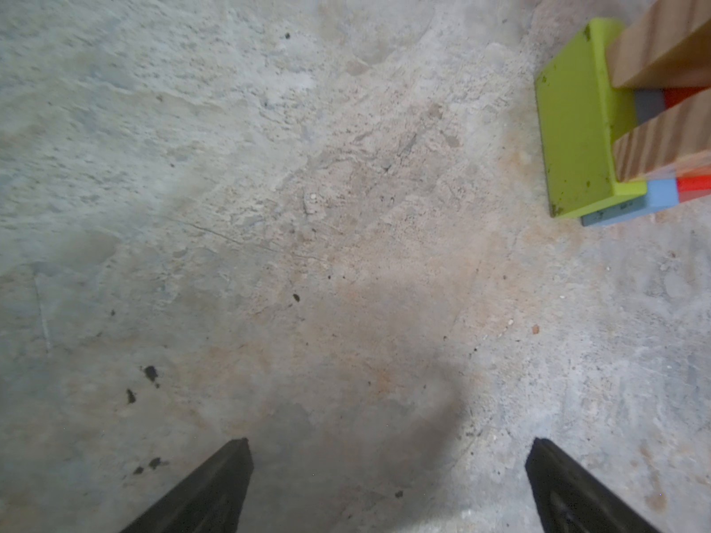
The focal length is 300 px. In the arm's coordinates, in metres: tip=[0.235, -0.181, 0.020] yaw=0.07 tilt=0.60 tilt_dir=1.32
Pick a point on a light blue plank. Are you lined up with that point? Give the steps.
Light blue plank: at (657, 193)
Going straight down, the gripper lands at: (377, 435)
Offset right in the picture ≈ 0.096 m
Offset up in the picture ≈ 0.082 m
Picture right, in the arm's axes = (cos(yaw), sin(yaw)) = (cos(0.07), sin(0.07)) = (0.998, 0.070)
Picture up, in the arm's axes = (-sin(yaw), cos(yaw)) = (-0.070, 0.998)
Move = offset right · picture right + offset up · picture up = 0.096 · (0.998, 0.070) + 0.082 · (-0.070, 0.998) = (0.090, 0.089) m
New position = tip + move = (0.235, -0.181) + (0.090, 0.089) = (0.325, -0.092) m
Distance to move = √(0.090² + 0.089²) = 0.127 m
Lined up (within 0.02 m)? 0.127 ≥ 0.02, so no
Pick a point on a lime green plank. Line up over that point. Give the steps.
Lime green plank: at (578, 125)
Going straight down, the gripper lands at: (377, 435)
Offset right in the picture ≈ 0.074 m
Offset up in the picture ≈ 0.109 m
Picture right, in the arm's axes = (cos(yaw), sin(yaw)) = (cos(0.07), sin(0.07)) = (0.998, 0.070)
Picture up, in the arm's axes = (-sin(yaw), cos(yaw)) = (-0.070, 0.998)
Move = offset right · picture right + offset up · picture up = 0.074 · (0.998, 0.070) + 0.109 · (-0.070, 0.998) = (0.066, 0.114) m
New position = tip + move = (0.235, -0.181) + (0.066, 0.114) = (0.301, -0.067) m
Distance to move = √(0.066² + 0.114²) = 0.132 m
Lined up before the move (within 0.02 m)? 0.132 ≥ 0.02, so no
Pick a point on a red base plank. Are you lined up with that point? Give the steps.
Red base plank: at (707, 182)
Going straight down, the gripper lands at: (377, 435)
Offset right in the picture ≈ 0.120 m
Offset up in the picture ≈ 0.088 m
Picture right, in the arm's axes = (cos(yaw), sin(yaw)) = (cos(0.07), sin(0.07)) = (0.998, 0.070)
Picture up, in the arm's axes = (-sin(yaw), cos(yaw)) = (-0.070, 0.998)
Move = offset right · picture right + offset up · picture up = 0.120 · (0.998, 0.070) + 0.088 · (-0.070, 0.998) = (0.114, 0.096) m
New position = tip + move = (0.235, -0.181) + (0.114, 0.096) = (0.349, -0.085) m
Distance to move = √(0.114² + 0.096²) = 0.149 m
Lined up (within 0.02 m)? 0.149 ≥ 0.02, so no
